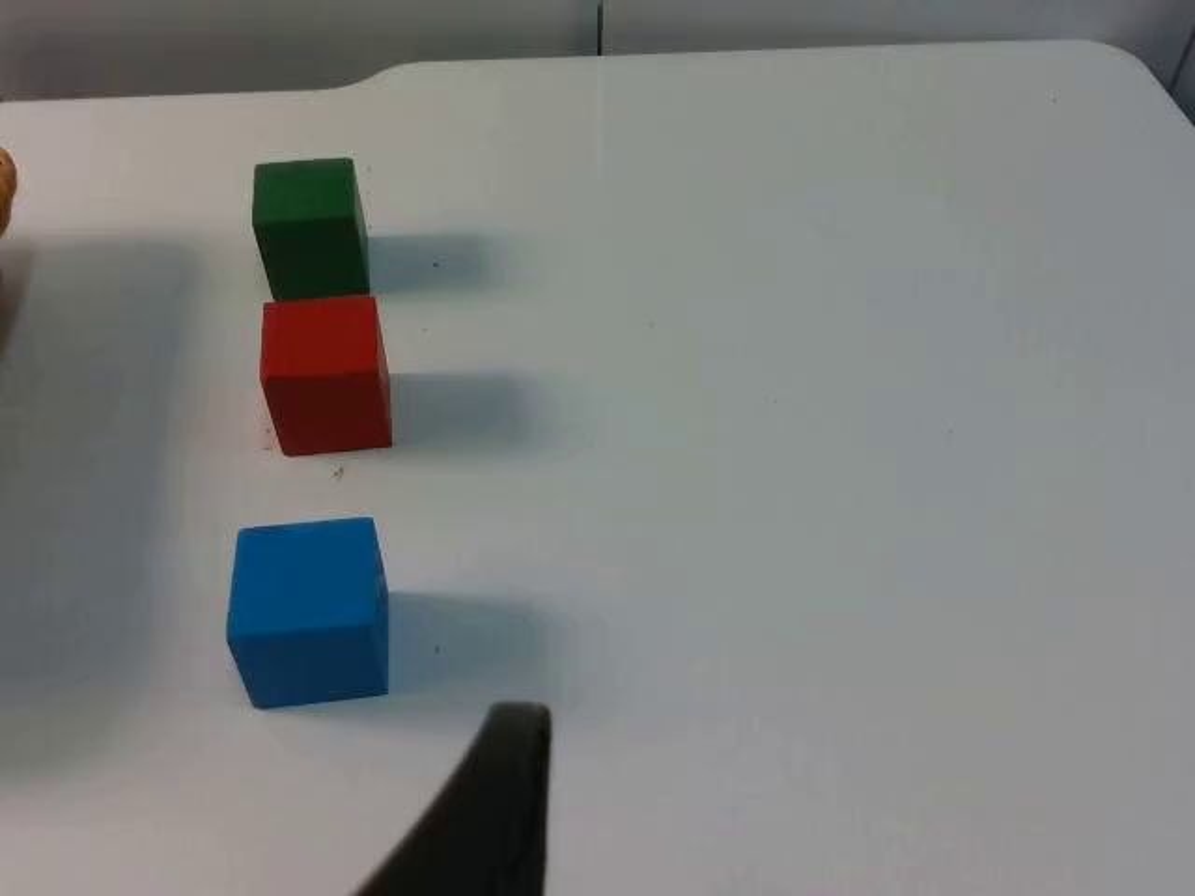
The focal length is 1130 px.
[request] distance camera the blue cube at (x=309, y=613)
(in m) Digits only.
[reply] 0.401
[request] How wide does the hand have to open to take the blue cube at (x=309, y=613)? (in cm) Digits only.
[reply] 5.4
